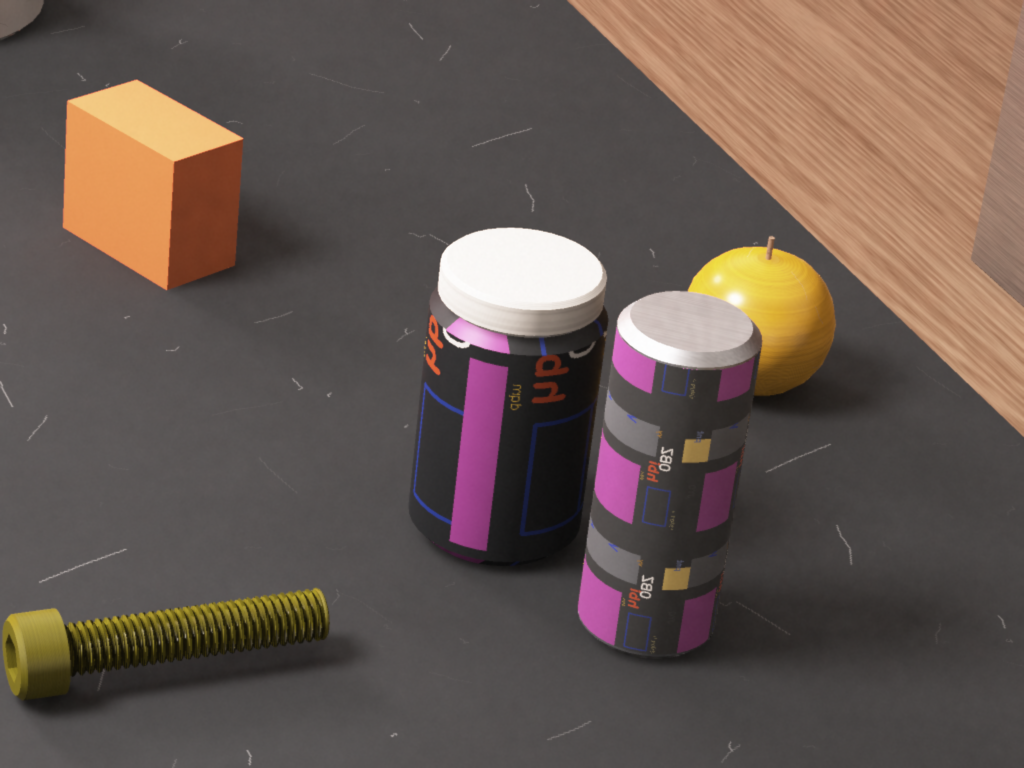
Q1. Which object has the greater depth, the block at (152,183) or the bolt at (151,637)?
A1. The block is deeper.

Q2. Need depth of the jar at (508,396) from the camera. Report lengths in meters.
A2. Maybe 1.150 metres.

Q3. Checking: how far is the point at (110,644) from my camera right now (meters)?
A3. Estimated at 1.088 metres.

Q4. Judging from the image, how far is the block at (152,183) from the bolt at (151,637) (meters)?
A4. 0.308 metres

Q5. How far into the scene is the can at (668,473), counting from the camera (meters)?
A5. I'd estimate 1.105 metres.

Q6. Compute the norm of the vector from the can at (668,473) to the point at (234,504). Report lengths in meters.
A6. Close to 0.200 metres.

Q7. Report the depth value at the point at (716,353). Report lengths in meters.
A7. I'd estimate 1.086 metres.

